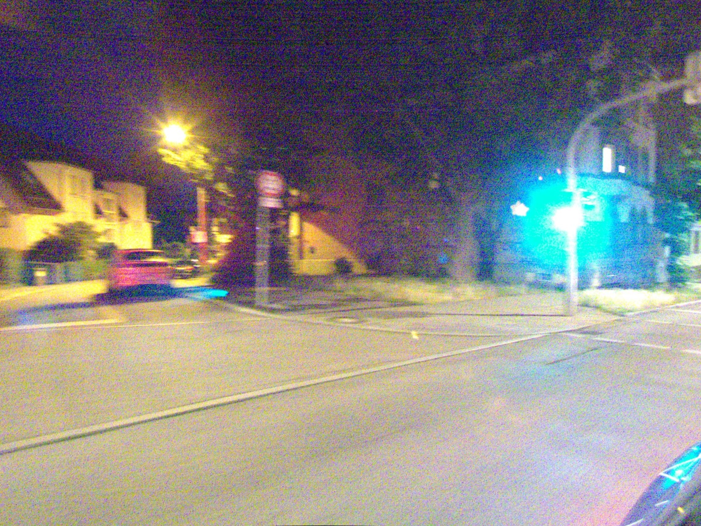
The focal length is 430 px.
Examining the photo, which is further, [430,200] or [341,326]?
[430,200]

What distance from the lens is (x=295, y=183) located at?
22940mm

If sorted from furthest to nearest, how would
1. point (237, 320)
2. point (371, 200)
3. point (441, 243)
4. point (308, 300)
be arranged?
point (371, 200) → point (441, 243) → point (308, 300) → point (237, 320)

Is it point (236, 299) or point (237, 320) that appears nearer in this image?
point (237, 320)

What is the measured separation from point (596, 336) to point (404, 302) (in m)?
4.66

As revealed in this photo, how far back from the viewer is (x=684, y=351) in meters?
7.48

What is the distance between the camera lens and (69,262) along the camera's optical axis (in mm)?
26731

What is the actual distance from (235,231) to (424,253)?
1181 centimetres

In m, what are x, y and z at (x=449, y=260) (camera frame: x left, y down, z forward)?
(-5.59, -0.16, 25.04)

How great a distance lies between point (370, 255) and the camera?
90.9 ft

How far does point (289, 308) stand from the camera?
9.99m

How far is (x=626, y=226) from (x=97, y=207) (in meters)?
38.8

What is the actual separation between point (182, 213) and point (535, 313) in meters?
68.0

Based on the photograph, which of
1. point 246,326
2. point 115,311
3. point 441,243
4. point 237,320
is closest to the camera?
point 246,326

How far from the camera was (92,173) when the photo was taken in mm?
41867

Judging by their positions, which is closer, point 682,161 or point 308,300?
point 308,300

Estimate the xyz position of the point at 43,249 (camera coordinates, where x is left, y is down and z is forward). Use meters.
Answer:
(19.75, -0.83, 26.85)

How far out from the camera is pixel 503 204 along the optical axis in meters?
22.5

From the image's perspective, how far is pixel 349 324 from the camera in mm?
8529

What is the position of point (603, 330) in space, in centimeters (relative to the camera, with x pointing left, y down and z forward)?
(-539, 139, 966)

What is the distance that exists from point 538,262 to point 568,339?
546 inches

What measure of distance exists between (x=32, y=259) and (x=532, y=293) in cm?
2856

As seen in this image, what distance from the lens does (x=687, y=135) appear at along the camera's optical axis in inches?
721
